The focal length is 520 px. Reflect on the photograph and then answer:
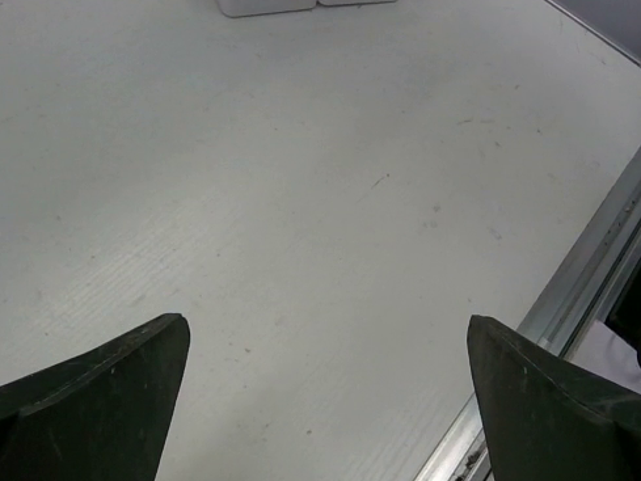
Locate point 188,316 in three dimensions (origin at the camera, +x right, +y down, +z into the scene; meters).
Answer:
(-0.087, 0.050, 0.342)

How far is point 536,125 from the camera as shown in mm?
485

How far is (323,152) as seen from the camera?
0.425 meters

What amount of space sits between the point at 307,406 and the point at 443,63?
353 millimetres

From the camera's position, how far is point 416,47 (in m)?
0.505

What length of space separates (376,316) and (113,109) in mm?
258

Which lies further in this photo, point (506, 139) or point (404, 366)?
point (506, 139)

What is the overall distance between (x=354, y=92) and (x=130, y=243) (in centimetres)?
23.3

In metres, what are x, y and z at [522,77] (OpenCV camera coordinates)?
(0.202, -0.162, 0.513)

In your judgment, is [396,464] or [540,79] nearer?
[396,464]

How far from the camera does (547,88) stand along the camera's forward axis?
512 mm

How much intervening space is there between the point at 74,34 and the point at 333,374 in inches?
13.72

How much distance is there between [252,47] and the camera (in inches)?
18.42

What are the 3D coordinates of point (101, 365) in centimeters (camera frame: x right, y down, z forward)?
(-4.4, 2.5, 10.3)

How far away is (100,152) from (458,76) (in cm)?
32.7

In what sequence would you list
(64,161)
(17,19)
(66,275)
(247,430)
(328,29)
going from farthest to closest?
1. (328,29)
2. (17,19)
3. (64,161)
4. (66,275)
5. (247,430)

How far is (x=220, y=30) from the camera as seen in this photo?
1.546 feet

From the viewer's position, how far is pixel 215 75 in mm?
445

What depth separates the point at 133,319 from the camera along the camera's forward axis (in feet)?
1.099

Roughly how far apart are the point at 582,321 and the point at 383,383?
0.573 ft

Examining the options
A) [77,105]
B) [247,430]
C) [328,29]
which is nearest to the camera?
[247,430]

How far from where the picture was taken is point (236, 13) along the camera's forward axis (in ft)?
1.566

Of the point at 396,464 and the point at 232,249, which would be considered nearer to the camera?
the point at 396,464
